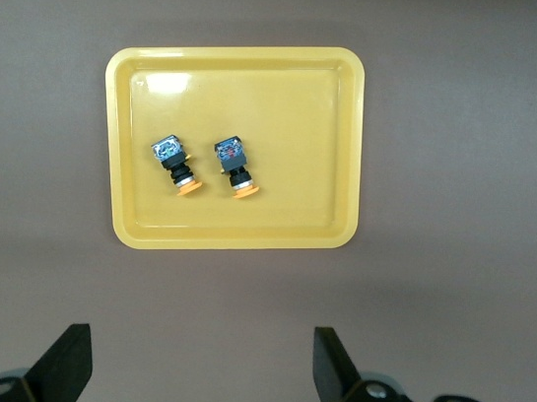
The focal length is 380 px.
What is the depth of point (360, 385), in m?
0.110
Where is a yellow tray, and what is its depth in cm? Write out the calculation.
Location: (291, 100)
Edge pixels: (109, 147), (360, 147)
Apparent size = 360 - 109 = 251 px
Physical size ≈ 33.2 cm
Distance from the camera = focal length × physical size / apparent size = 380 × 33.2 / 251 = 50.3 cm
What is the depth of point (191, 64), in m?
0.503
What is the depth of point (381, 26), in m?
0.505
